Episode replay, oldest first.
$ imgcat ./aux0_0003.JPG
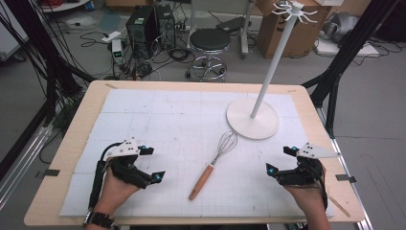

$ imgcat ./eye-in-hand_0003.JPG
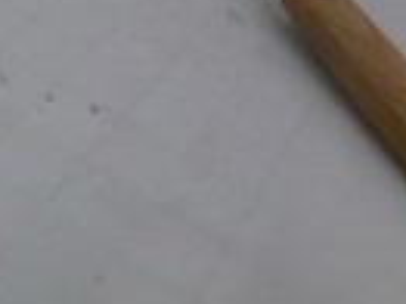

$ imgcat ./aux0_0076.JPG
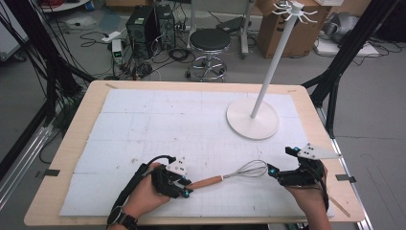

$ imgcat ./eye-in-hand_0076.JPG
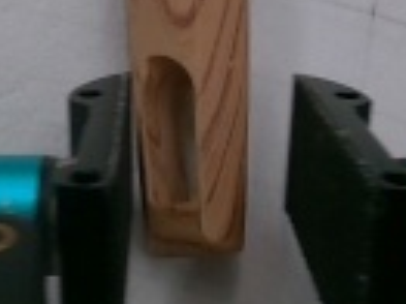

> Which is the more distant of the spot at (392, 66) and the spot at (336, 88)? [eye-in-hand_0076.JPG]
spot at (392, 66)
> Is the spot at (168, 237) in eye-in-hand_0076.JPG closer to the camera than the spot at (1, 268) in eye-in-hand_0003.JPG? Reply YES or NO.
YES
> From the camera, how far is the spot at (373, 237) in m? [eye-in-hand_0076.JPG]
0.075
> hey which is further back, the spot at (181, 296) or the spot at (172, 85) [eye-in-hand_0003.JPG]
spot at (172, 85)
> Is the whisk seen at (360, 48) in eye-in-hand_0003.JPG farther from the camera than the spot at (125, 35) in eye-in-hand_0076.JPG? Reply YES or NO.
YES
